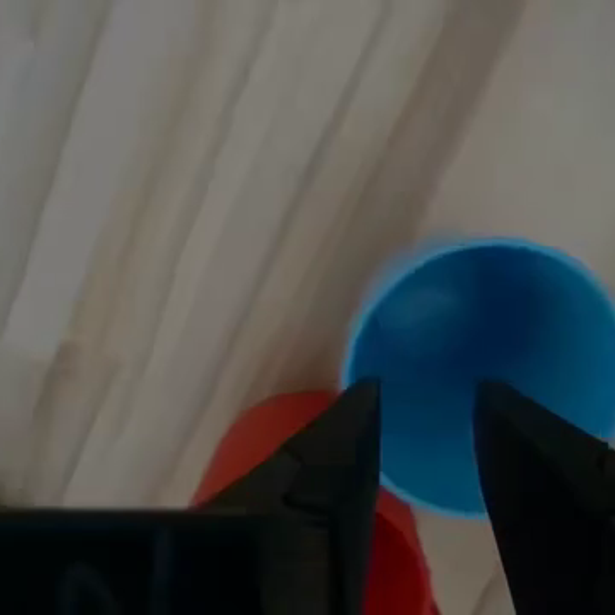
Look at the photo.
<question>To guide a person at the camera from the red mug at [286, 410] to the light-blue cup at [487, 308], do I say go left or right?</question>
<answer>right</answer>
<question>In which direction, leftward or rightward from the camera, would a sideways sweep of the light-blue cup at [487, 308] bring it into contact with the red mug at [286, 410]?</question>
<answer>leftward</answer>
